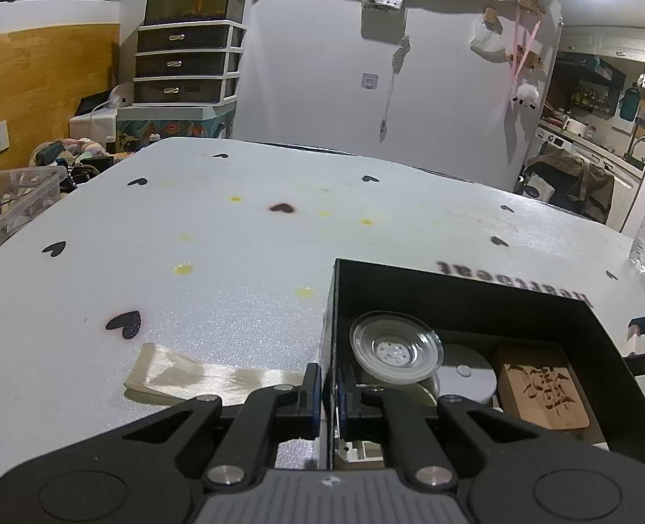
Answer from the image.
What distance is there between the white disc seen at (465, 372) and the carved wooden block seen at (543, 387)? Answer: 2.4 inches.
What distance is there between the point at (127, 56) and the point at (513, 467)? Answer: 61.9 inches.
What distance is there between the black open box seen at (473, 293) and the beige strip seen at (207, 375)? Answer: 6.9 inches.
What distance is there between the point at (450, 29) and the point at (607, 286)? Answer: 40.7 inches.
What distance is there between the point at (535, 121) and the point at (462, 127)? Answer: 12.2 inches.
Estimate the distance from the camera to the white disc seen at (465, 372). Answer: 8.2 inches.
